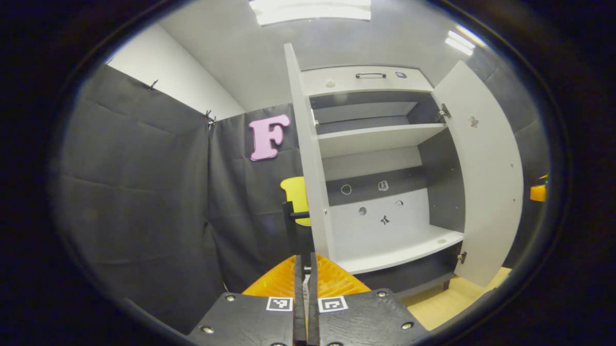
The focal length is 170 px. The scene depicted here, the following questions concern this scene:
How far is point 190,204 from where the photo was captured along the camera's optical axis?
0.804 meters

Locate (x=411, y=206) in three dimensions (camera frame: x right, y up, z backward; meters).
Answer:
(0.412, -0.148, -0.547)

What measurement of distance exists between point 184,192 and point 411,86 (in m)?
1.286

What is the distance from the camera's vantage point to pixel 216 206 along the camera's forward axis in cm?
82.5

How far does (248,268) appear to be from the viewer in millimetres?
735

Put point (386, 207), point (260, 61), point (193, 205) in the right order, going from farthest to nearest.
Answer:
point (260, 61) → point (193, 205) → point (386, 207)

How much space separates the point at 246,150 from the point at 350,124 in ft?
1.930

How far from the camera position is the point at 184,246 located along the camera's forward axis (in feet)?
2.254

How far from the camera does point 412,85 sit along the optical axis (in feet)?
1.293

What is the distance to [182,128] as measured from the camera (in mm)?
899

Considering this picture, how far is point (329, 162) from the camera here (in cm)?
63.3

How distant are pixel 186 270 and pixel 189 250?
166 millimetres

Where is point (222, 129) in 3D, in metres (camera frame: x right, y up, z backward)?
(-0.575, 0.339, -0.961)

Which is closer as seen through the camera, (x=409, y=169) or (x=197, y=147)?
(x=409, y=169)

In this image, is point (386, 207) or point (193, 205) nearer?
point (386, 207)

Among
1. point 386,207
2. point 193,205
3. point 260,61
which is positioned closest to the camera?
point 386,207

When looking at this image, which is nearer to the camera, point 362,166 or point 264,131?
point 362,166

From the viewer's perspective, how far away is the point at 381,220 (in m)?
0.560

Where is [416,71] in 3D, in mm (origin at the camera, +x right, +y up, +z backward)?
(417, 442, -404)

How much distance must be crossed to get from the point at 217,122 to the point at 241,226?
2.677 ft

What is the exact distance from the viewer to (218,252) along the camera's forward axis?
767mm

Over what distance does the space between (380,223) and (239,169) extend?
2.512 ft

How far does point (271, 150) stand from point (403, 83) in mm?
725
